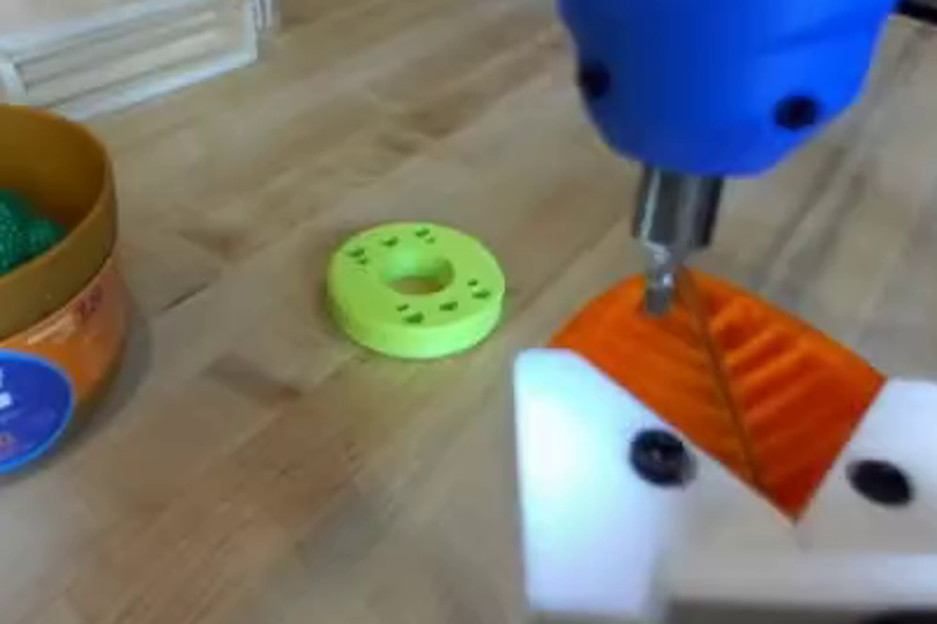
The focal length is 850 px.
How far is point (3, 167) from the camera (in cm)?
36.8
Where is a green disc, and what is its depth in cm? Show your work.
Pixel: (412, 272)
Opposite edges: (328, 290), (503, 290)
Apparent size = 503 - 328 = 175 px
Real size ≈ 8.5 cm
Depth = focal length * real size / apparent size = 850 * 8.5 / 175 = 41.3 cm
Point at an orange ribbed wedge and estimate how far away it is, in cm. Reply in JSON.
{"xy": [800, 384], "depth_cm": 13.3}
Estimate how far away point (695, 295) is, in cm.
15.7
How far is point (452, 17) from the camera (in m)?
0.738
